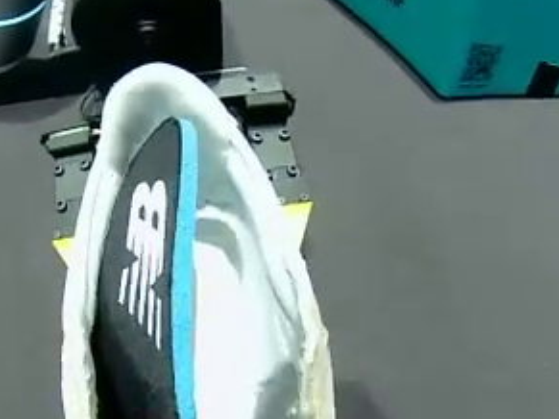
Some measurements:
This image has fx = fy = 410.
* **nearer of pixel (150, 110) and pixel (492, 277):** Pixel (150, 110).
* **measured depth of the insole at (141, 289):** 0.121 meters.
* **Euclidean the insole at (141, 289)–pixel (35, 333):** 0.120 meters.
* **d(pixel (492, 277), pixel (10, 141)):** 0.378 meters.
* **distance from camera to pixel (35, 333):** 0.188 meters.
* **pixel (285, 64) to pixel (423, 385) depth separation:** 0.168 meters.
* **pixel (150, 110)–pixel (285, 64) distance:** 0.247 meters.
